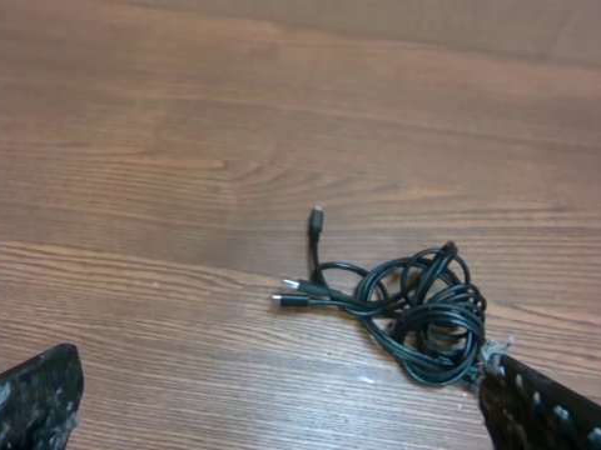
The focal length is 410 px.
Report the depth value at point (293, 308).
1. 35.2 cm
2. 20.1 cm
1
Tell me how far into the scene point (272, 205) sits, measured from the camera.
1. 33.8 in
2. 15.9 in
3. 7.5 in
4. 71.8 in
2
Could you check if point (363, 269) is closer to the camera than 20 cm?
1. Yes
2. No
2
